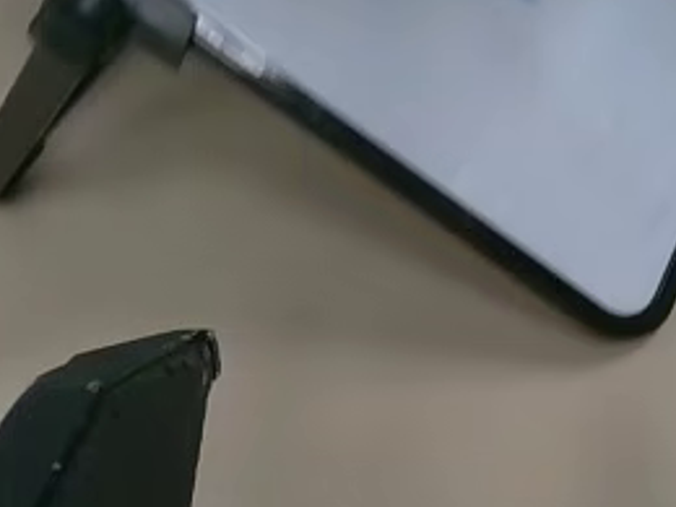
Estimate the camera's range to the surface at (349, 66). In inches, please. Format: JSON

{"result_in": 6.9}

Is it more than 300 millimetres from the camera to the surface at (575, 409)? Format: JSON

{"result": false}

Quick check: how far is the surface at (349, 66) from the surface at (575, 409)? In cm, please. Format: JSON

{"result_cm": 7.4}

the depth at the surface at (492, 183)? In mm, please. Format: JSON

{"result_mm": 180}

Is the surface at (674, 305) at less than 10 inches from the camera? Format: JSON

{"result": true}

